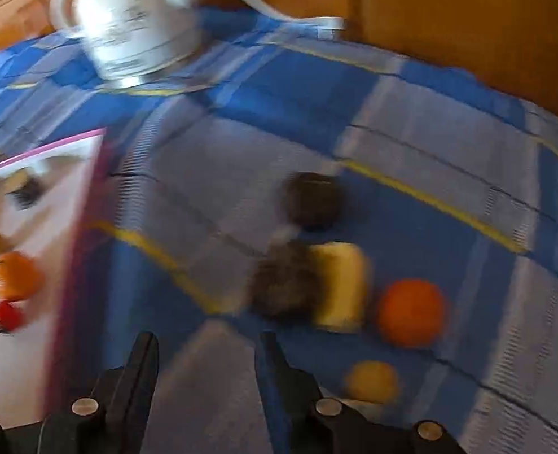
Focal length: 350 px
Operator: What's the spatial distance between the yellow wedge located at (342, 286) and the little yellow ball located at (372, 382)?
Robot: Roughly 5.4 centimeters in a straight line.
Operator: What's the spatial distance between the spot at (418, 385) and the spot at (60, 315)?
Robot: Roughly 22.5 centimeters in a straight line.
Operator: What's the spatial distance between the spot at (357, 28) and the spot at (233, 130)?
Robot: Roughly 25.9 centimeters in a straight line.
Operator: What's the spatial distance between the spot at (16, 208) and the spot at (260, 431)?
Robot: Roughly 31.1 centimeters in a straight line.
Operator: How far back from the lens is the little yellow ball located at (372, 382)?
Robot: I'd estimate 16.4 centimeters.
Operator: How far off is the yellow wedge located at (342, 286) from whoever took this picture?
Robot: It's 18.5 centimeters away.
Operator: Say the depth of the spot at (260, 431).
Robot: I'd estimate 16.7 centimeters.
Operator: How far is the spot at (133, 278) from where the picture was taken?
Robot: Roughly 19.6 centimeters from the viewpoint.
